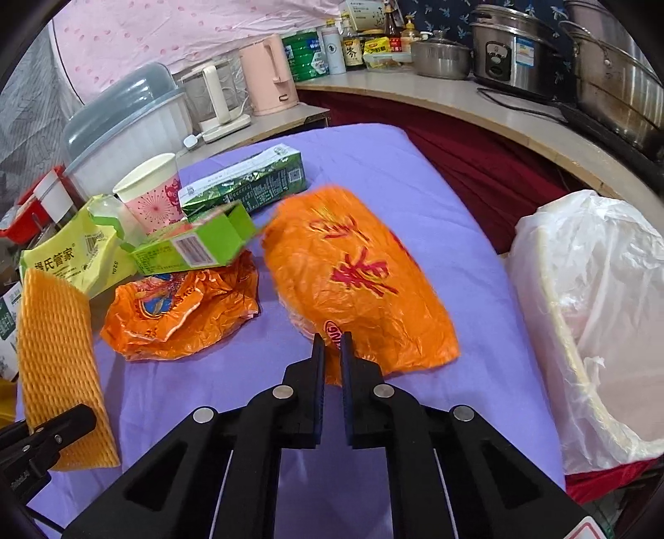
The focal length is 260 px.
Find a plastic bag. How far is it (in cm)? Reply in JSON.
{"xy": [342, 272], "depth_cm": 13.4}
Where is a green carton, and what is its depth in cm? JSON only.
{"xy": [273, 175], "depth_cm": 21.8}
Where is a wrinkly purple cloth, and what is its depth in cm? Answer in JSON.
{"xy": [333, 489], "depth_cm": 9.4}
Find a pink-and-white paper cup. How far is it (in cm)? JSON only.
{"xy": [148, 191], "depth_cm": 18.5}
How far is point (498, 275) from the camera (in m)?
0.156
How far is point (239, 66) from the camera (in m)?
0.568
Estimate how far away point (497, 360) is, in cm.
12.1
